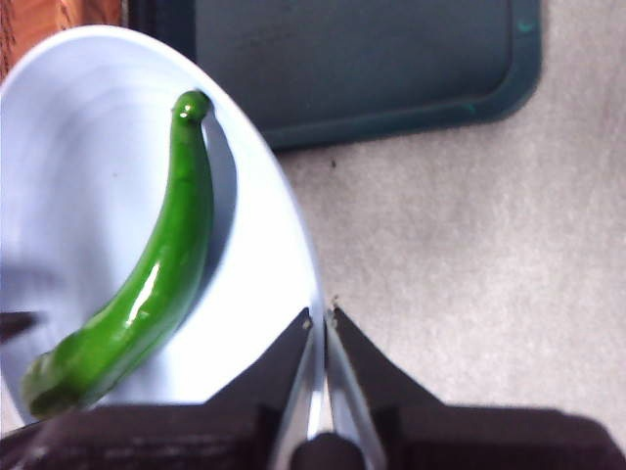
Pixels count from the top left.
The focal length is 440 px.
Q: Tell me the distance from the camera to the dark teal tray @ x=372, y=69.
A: Approximately 23.9 centimeters
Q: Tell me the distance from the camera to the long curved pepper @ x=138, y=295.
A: Approximately 15.5 centimeters
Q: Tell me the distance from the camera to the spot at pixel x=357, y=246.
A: Approximately 24.8 centimeters
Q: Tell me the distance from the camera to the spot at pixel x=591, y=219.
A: Approximately 19.6 centimeters
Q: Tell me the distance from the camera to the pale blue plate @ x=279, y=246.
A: Approximately 14.3 centimeters
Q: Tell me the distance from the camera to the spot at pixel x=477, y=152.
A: Approximately 21.7 centimeters
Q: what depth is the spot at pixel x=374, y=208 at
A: Approximately 24.3 centimeters
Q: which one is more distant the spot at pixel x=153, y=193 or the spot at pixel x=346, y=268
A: The spot at pixel x=346, y=268
